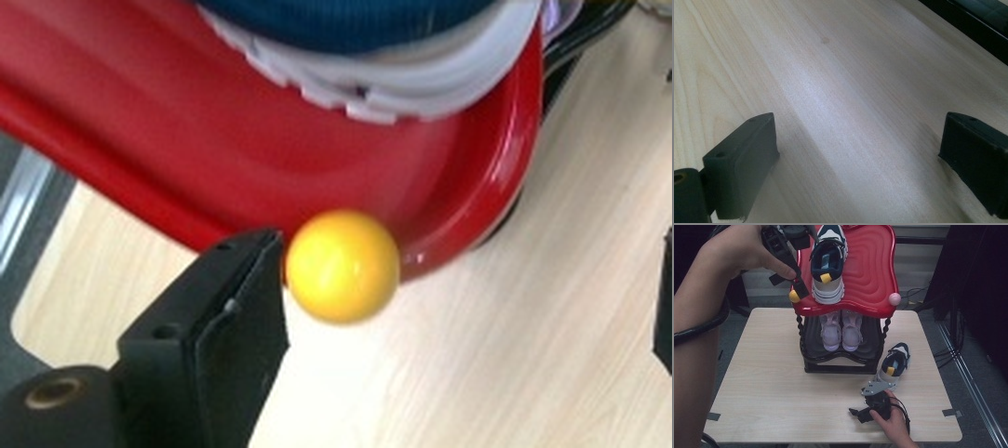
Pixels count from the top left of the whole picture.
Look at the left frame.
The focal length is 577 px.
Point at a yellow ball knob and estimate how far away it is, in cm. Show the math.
Position in the image: (342, 266)
Edge pixels: (333, 210), (351, 323)
Apparent size = sqrt((351 - 333)^2 + (323 - 210)^2) = 114 px
Actual size ≈ 3.1 cm
Distance from the camera = focal length * actual size / apparent size = 577 * 3.1 / 114 = 15.7 cm
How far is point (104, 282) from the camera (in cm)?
54.1
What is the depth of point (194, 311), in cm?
7.2
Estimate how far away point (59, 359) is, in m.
0.550
